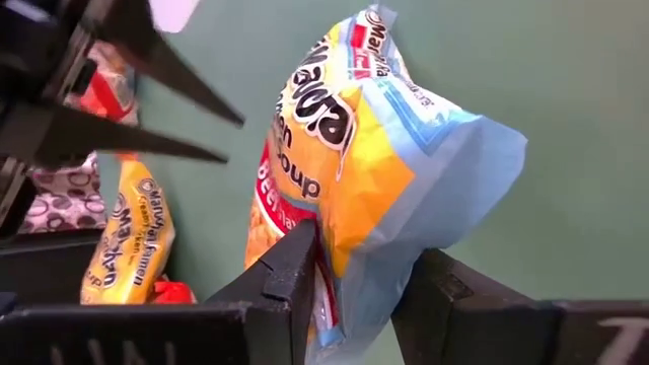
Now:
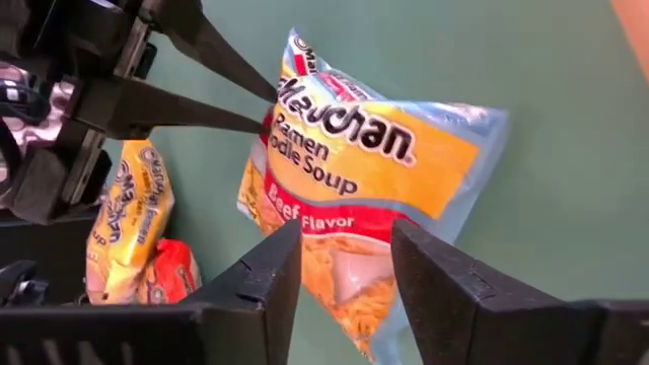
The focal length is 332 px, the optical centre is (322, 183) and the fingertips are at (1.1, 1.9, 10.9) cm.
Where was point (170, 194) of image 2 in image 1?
[171, 227]
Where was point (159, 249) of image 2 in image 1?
[157, 291]
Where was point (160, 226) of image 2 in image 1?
[160, 264]
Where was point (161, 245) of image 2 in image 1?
[160, 287]
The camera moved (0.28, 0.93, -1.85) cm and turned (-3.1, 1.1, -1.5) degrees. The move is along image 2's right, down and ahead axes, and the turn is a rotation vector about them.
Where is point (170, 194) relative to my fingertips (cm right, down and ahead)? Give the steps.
In image 1: (171, 227)
Lens distortion: small, but the shift is too small to rely on once the turn is undone
Depth by eye ~ 29.4 cm
Right of the camera = (x - centre x) * depth / focal length = (170 - 322) * 29.4 / 332 = -13.5 cm
Down from the camera = (y - centre y) * depth / focal length = (194 - 183) * 29.4 / 332 = 1.0 cm
From the fingertips = (right, down, depth) - fingertips = (-13.5, 1.0, 29.4) - (1.1, 1.9, 10.9) = (-14.6, -0.9, 18.5) cm
If I closed now, would that point be between the fingertips? no
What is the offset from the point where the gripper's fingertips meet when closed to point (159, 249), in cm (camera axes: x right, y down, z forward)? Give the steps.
In image 1: (157, 291)
Lens distortion: small
Corrected for the turn = (157, 291) rotated by (3.1, -1.1, 1.5) degrees = (149, 268)
Parallax in y = 268 - 249 = 19 px
Pixels from centre = 268 - 183 = 85 px
Depth = (focal length * move down - pixels from centre * move ahead) / parallax = (332 * 0.93 - 85 * (-1.85)) / 19 = (308.76 - (-157.25)) / 19 = 466.01 / 19 = 24.5 cm
Right of the camera ~ -12.2 cm
Down from the camera ~ 5.0 cm
From the fingertips = (right, down, depth) - fingertips = (-12.2, 5.0, 24.5) - (1.1, 1.9, 10.9) = (-13.3, 3.1, 13.6) cm
If I closed now, would that point be between the fingertips? no
